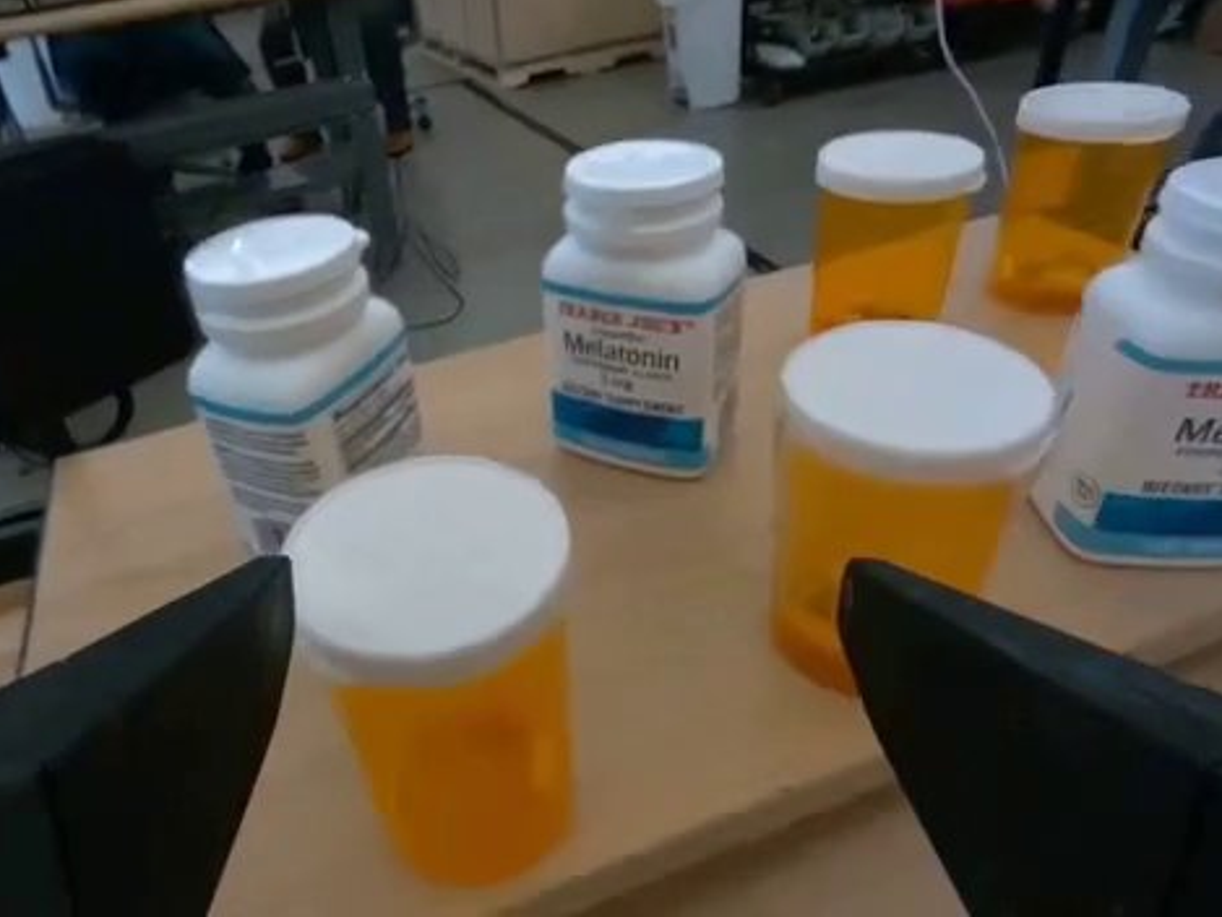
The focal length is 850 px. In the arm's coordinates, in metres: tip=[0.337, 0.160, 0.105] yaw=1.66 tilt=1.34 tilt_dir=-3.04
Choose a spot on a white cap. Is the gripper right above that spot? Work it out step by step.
White cap: at (431, 548)
Where the gripper would land: (583, 900)
Offset right in the image ≈ -0.021 m
Offset up in the image ≈ 0.019 m
Image right, in the arm's axes = (cos(yaw), sin(yaw)) = (cos(1.66), sin(1.66)) = (-0.089, 0.996)
Image up, in the arm's axes = (-sin(yaw), cos(yaw)) = (-0.996, -0.089)
Move = offset right × image right + offset up × image up = -0.021 × (-0.089, 0.996) + 0.019 × (-0.996, -0.089) = (-0.017, -0.023) m
New position = tip + move = (0.337, 0.160) + (-0.017, -0.023) = (0.320, 0.137) m
Length of the move = √((-0.017)² + (-0.023)²) = 0.029 m
Lined up (within 0.02 m)? 0.029 ≥ 0.02, so no
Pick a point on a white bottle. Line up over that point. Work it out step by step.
White bottle: at (644, 267)
Where the gripper would land: (583, 900)
Offset right in the image ≈ 0.025 m
Offset up in the image ≈ 0.116 m
Image right, in the arm's axes = (cos(yaw), sin(yaw)) = (cos(1.66), sin(1.66)) = (-0.089, 0.996)
Image up, in the arm's axes = (-sin(yaw), cos(yaw)) = (-0.996, -0.089)
Move = offset right × image right + offset up × image up = 0.025 × (-0.089, 0.996) + 0.116 × (-0.996, -0.089) = (-0.118, 0.015) m
New position = tip + move = (0.337, 0.160) + (-0.118, 0.015) = (0.219, 0.175) m
Length of the move = √((-0.118)² + 0.015²) = 0.119 m
Lined up already (within 0.02 m)? 0.119 ≥ 0.02, so no
